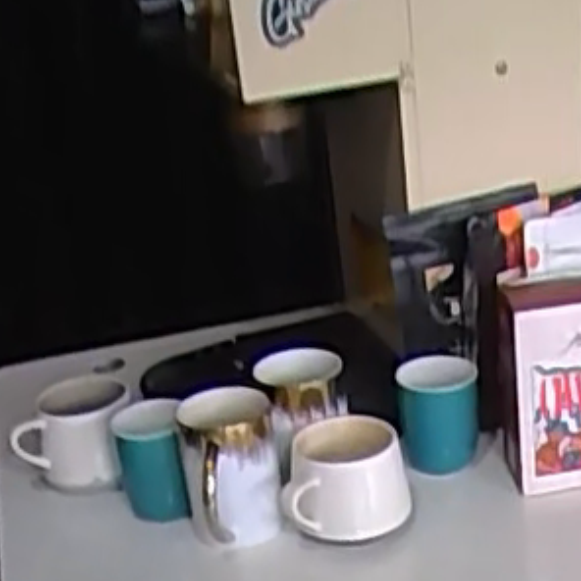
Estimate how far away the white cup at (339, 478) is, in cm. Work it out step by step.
Opposite edges: (282, 495), (412, 495)
Real span ≈ 9.9 cm
Span in the image = 412 - 282 = 130 px
Focal length ≈ 1180 px
Depth = focal length × real span / span in the image = 1180 × 9.9 / 130 = 89.9 cm
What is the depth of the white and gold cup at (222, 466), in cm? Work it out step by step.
Opposite edges: (220, 387), (242, 547)
Real span ≈ 12.4 cm
Span in the image = √((242 - 220)² + (547 - 387)²) = 162 px
Depth = focal length × real span / span in the image = 1180 × 12.4 / 162 = 90.3 cm
